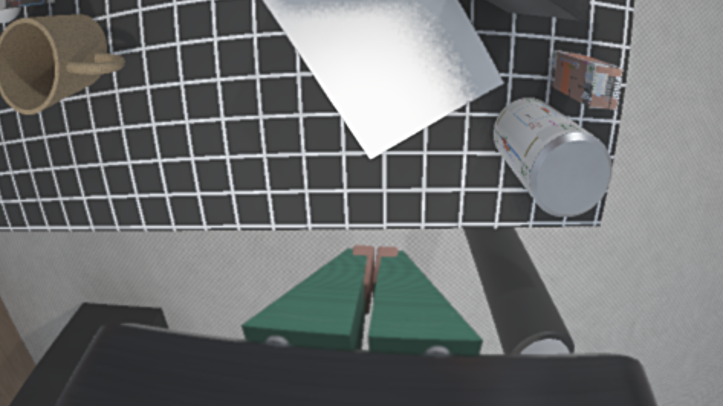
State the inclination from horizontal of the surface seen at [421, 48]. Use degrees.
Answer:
0
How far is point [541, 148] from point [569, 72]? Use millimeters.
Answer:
99
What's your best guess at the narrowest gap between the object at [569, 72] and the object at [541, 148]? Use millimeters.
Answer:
17
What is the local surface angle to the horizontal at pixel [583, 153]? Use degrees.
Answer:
0
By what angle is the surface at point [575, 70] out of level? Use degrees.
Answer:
90
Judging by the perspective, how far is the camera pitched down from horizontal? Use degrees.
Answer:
65
